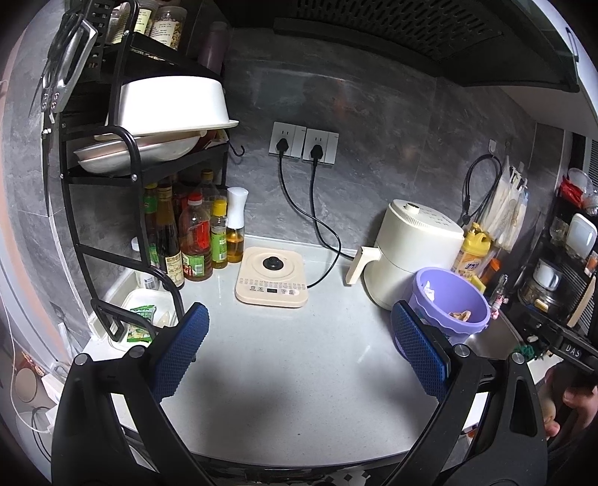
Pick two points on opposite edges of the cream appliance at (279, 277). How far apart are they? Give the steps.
Actual size ≈ 17.0 cm
Edges: (239, 273), (305, 281)
Size in the image = √((305 − 239)² + (281 − 273)²) = 66 px
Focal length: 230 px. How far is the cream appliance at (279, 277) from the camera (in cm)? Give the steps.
Depth = focal length × actual size / size in the image = 230 × 17.0 / 66 = 59.2 cm
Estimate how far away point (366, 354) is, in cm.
42.9
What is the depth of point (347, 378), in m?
0.371
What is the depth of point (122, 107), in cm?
17.8
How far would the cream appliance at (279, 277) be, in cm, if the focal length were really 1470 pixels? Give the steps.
Depth = focal length × actual size / size in the image = 1470 × 17.0 / 66 = 378.6 cm
